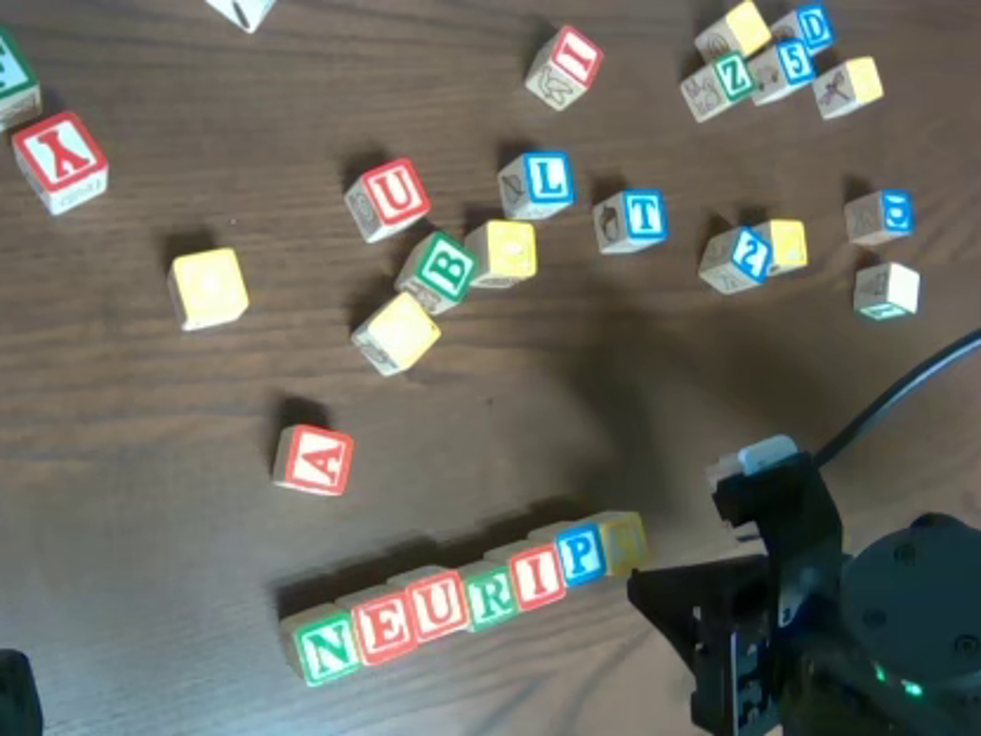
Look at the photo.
Compared to the yellow cube at (206, 286), is the blue-faced cube at (536, 187) more to the left or to the right in this photo?
Answer:
right
The yellow cube at (206, 286) narrower than 0.02 m? (yes/no)
Answer:
no
Would you say the blue-faced cube at (536, 187) is narrower than 0.06 m? (yes/no)
Answer:
yes
